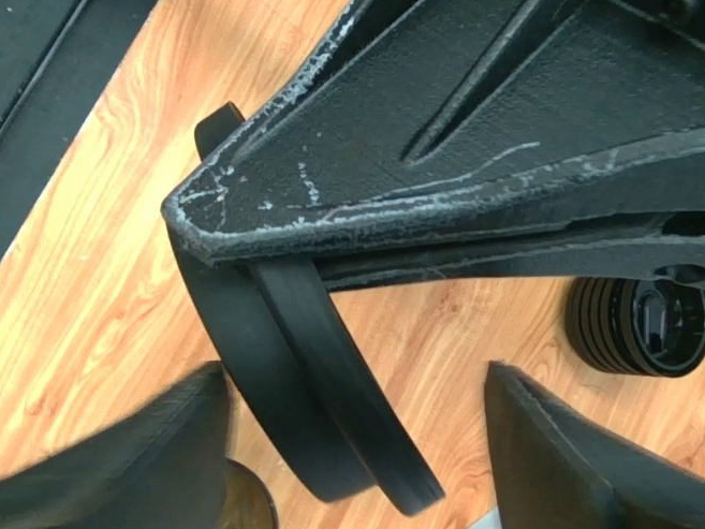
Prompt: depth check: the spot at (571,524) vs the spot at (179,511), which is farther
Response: The spot at (179,511).

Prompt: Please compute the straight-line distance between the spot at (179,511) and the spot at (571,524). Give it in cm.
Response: Around 5.9 cm.

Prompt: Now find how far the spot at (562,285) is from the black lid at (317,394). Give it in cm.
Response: Around 47.5 cm.

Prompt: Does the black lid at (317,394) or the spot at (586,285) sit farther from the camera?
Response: The spot at (586,285).

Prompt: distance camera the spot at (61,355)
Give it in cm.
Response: Around 41.9 cm.

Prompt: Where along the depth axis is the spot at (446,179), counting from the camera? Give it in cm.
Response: Around 10.0 cm.

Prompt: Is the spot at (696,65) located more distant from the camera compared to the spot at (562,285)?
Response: No.

